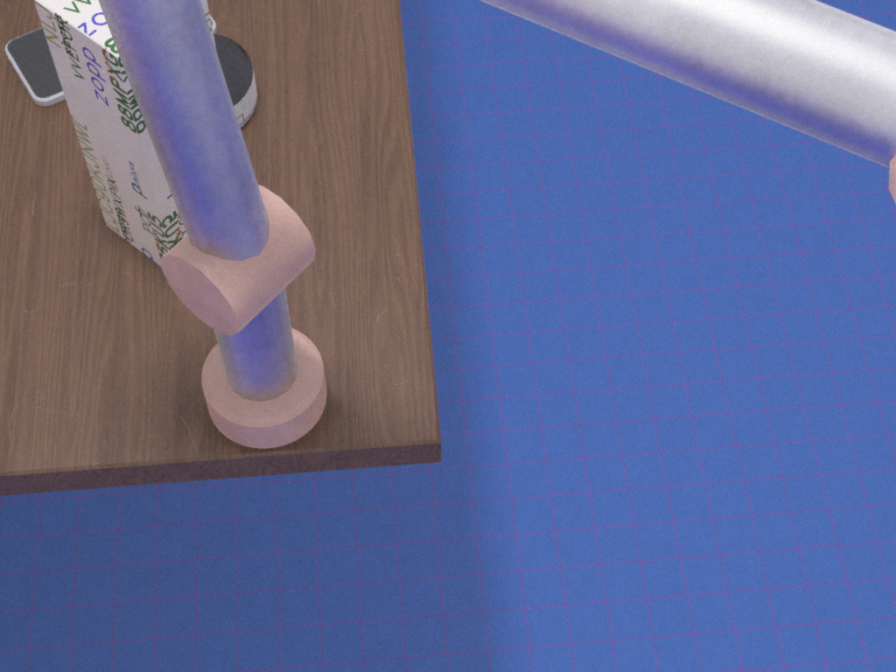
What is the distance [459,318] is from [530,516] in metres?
0.276

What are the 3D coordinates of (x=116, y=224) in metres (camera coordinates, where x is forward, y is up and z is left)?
(1.016, 0.077, 0.228)

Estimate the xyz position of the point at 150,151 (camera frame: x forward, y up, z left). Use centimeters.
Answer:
(90.2, 11.2, 18.1)

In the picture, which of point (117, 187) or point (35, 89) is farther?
point (35, 89)

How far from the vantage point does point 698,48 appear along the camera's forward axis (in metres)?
0.528

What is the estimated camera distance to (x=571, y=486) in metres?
1.659

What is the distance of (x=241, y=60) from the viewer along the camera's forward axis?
1070 mm

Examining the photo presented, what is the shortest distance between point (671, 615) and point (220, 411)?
0.803m

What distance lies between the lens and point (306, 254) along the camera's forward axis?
82.5 cm

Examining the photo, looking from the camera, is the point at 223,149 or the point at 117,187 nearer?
the point at 223,149

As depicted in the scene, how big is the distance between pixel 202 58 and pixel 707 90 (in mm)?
265

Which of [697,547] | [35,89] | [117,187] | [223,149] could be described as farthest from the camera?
[697,547]

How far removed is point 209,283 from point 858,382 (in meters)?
1.125

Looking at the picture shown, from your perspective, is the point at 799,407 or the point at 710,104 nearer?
the point at 799,407

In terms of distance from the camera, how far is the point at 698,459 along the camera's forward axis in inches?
66.04

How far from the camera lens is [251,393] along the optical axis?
0.907 metres

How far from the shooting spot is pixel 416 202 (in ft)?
3.426

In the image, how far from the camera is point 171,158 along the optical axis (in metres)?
0.737

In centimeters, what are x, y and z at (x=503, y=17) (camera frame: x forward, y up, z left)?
(205.7, 44.3, -7.7)

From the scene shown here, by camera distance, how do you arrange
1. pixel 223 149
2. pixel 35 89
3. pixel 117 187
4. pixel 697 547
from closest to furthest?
pixel 223 149, pixel 117 187, pixel 35 89, pixel 697 547

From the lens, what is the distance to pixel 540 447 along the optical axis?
1.686m

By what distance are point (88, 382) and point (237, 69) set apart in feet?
0.848

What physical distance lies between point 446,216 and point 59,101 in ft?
2.710
